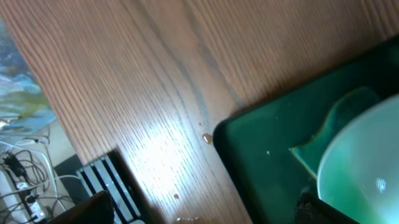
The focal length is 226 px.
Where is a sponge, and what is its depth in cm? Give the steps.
Pixel: (331, 128)
Edges: (302, 165), (374, 91)
Size in pixels = √((374 − 302)² + (165 − 91)²) = 103 px
True size ≈ 11.8 cm
Depth = focal length × true size / size in pixels = 226 × 11.8 / 103 = 25.9 cm
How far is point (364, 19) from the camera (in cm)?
28.0
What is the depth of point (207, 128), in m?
0.319
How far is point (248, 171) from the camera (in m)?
0.315
